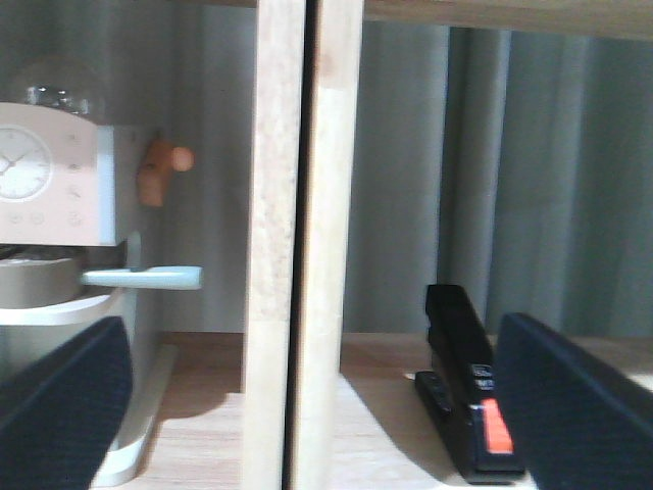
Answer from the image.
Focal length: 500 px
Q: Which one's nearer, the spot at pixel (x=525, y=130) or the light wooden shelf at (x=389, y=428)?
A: the light wooden shelf at (x=389, y=428)
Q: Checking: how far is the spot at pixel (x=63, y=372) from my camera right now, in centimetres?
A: around 8.9 centimetres
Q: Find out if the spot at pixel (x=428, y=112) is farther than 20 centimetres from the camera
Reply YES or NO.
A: YES
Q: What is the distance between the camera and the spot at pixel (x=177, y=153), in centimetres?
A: around 36.9 centimetres
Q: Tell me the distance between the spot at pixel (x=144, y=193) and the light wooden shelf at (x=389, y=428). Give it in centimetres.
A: around 24.5 centimetres
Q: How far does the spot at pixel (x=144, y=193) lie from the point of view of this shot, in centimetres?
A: around 33.0 centimetres
